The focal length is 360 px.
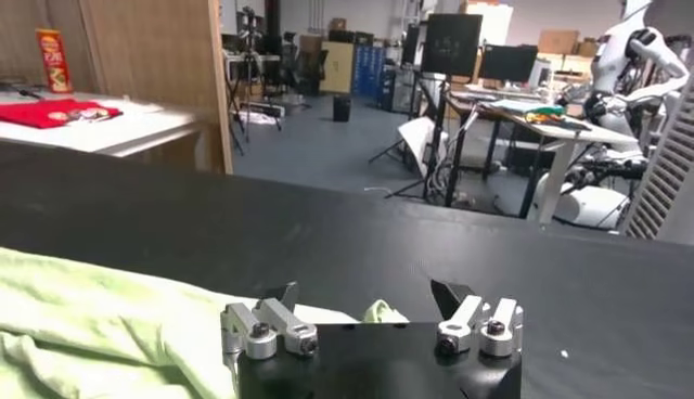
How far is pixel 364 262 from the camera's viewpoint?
1.431 feet

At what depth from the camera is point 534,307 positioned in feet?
1.261

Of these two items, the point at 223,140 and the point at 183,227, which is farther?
the point at 223,140

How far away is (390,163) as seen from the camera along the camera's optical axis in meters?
3.514

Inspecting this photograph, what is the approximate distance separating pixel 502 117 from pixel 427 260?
1546mm

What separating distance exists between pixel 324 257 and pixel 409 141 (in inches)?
110.46

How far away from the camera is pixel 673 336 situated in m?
0.359

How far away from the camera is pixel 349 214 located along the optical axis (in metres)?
0.555

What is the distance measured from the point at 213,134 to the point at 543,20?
23.476 ft

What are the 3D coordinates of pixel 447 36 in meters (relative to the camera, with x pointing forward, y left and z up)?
(1.996, -0.553, 0.952)

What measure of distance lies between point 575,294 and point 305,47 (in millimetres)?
7468

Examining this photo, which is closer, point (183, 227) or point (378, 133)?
point (183, 227)

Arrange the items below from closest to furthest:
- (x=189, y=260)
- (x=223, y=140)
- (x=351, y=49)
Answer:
(x=189, y=260) → (x=223, y=140) → (x=351, y=49)

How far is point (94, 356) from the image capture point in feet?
0.924

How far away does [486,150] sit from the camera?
389.3cm

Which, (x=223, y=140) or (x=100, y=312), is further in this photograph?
(x=223, y=140)

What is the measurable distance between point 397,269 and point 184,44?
139.5 centimetres

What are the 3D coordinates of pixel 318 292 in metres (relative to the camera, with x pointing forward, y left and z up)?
(0.380, 0.033, -0.092)

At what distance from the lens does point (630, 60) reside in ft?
7.076

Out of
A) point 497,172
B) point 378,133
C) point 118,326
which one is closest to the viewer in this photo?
point 118,326

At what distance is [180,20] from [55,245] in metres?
1.248

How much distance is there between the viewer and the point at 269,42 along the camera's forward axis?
640.5cm

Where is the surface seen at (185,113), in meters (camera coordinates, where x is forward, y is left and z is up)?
(1.160, 0.532, 0.301)
